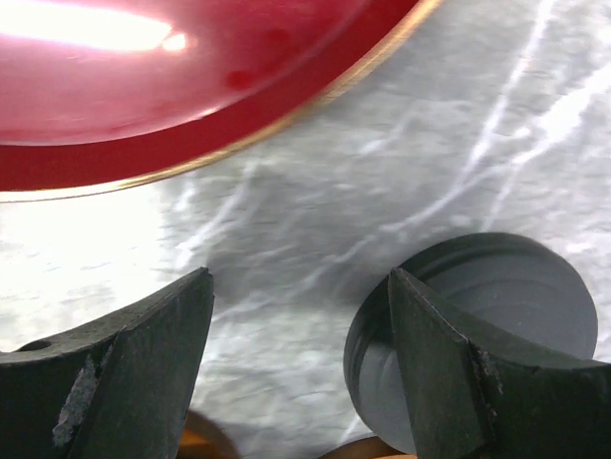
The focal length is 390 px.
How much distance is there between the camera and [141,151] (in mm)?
117

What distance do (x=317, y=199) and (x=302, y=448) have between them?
129 millimetres

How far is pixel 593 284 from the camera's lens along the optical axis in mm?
180

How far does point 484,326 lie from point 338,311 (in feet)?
0.27

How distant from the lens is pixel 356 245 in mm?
156

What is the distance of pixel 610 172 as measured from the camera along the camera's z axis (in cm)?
15.8

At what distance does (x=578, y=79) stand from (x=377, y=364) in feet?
0.44

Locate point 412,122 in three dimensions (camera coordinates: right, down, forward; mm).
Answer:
(38, -39, 140)

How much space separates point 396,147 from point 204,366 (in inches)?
4.71

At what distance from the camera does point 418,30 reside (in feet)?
0.42

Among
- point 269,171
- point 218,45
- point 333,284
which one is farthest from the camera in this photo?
point 333,284

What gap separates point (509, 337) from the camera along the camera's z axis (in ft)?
0.27

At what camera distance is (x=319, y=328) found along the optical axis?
6.63 inches

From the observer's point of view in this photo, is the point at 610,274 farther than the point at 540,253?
Yes

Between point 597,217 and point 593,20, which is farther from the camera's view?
point 597,217

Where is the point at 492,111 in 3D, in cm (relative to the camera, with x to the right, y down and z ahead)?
(6.9, -4.4, 14.2)

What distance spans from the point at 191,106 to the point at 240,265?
2.41 inches

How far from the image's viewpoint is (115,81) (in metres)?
0.12

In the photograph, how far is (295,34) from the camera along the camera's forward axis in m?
0.12

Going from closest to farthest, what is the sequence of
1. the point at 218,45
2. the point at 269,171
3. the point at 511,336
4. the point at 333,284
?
the point at 511,336 < the point at 218,45 < the point at 269,171 < the point at 333,284

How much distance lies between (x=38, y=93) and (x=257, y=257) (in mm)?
87

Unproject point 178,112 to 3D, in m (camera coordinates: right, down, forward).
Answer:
(-0.040, -0.037, 0.123)

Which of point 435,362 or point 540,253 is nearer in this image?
point 435,362
